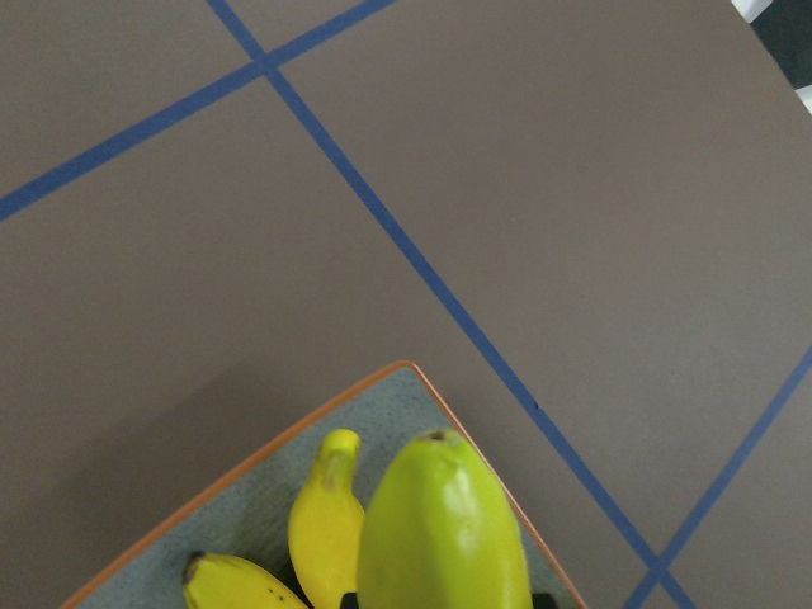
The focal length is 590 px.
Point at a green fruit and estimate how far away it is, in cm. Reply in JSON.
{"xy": [440, 536], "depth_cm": 12.5}
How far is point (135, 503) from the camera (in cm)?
29.6
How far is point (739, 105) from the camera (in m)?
0.49
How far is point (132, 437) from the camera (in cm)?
30.1
